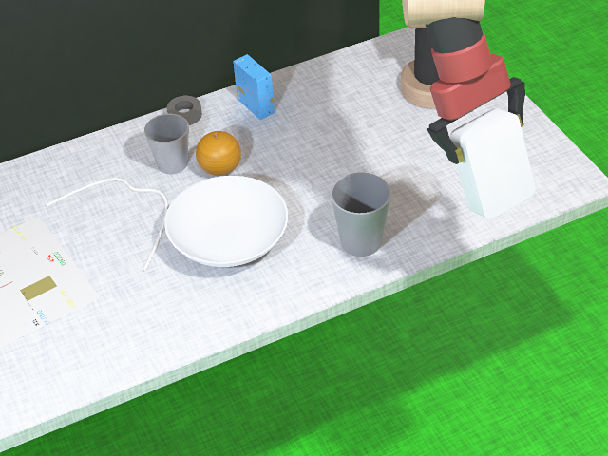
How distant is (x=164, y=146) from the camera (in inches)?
74.56

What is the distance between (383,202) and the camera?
70.29 inches

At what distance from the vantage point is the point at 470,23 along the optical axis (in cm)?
141.3

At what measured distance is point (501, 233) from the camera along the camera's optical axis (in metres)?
1.827

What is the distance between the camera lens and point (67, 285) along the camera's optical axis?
70.44 inches

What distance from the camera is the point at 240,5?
2.352m

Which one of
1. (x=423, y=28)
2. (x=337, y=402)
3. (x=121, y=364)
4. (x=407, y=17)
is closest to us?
(x=407, y=17)

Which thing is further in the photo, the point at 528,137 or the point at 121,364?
the point at 528,137

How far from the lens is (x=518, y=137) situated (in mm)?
1511

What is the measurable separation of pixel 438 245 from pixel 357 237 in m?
0.133

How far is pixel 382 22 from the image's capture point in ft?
10.970

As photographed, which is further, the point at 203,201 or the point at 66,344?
the point at 203,201

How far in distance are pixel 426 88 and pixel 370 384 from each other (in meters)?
0.725

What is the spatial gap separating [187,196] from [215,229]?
0.221 feet

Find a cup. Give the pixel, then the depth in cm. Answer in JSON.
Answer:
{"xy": [360, 199], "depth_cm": 181.0}

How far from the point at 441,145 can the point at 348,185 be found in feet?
1.080

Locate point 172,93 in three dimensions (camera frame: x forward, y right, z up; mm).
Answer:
(2419, -265, 271)

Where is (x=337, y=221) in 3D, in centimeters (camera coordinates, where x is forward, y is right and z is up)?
(177.1, 5.0, 0.9)
